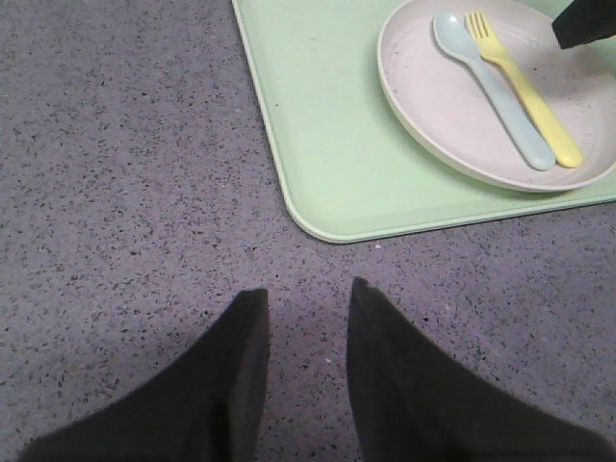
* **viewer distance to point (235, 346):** 0.087 m.
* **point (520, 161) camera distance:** 0.345 m.
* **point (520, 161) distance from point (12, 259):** 0.330 m.
